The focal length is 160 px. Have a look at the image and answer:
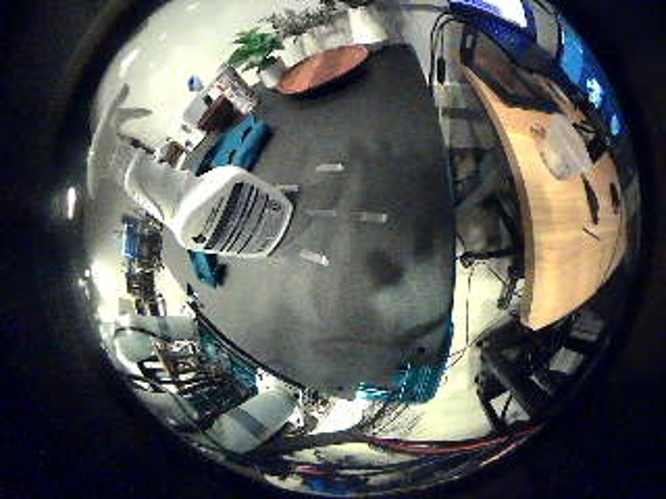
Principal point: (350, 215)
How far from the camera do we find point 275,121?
332 mm

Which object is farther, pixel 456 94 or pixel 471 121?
pixel 471 121

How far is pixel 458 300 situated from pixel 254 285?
1046 millimetres

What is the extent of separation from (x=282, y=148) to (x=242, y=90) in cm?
32.7

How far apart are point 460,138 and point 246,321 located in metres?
1.14

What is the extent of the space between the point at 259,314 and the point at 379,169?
0.30 metres

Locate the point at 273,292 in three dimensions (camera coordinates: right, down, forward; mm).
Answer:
(-121, 122, 202)

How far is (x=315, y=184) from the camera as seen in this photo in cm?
23.6

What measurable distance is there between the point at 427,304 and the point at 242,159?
405 mm

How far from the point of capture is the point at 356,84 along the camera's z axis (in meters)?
0.29

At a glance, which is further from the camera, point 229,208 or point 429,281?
point 429,281

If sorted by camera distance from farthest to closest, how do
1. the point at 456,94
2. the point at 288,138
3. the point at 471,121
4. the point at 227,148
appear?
1. the point at 471,121
2. the point at 456,94
3. the point at 227,148
4. the point at 288,138

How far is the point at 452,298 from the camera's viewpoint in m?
0.15

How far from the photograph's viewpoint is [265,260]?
0.22 metres

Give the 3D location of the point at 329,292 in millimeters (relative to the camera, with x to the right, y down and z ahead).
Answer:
(-31, 103, 183)

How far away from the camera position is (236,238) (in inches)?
6.06

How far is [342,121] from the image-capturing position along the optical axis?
0.26 metres

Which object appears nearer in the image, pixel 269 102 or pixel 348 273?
pixel 348 273

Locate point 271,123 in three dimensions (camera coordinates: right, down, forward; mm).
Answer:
(-210, -221, 335)

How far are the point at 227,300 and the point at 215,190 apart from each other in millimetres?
246

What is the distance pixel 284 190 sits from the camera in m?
0.25

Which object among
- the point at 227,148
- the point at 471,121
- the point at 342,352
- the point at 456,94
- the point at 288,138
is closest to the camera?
the point at 342,352

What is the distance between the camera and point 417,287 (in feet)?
0.52
